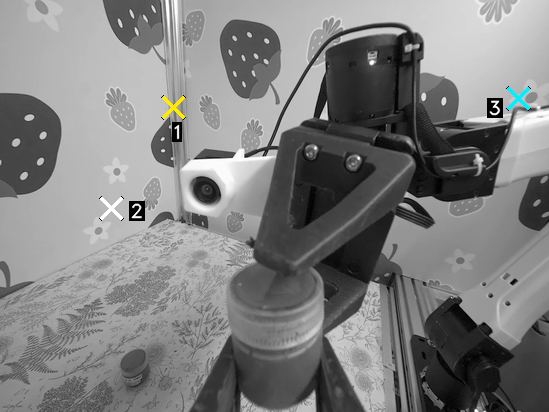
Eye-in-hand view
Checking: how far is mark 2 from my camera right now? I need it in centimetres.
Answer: 61.3 centimeters
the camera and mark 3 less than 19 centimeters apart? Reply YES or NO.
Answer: NO
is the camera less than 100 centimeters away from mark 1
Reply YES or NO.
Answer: YES
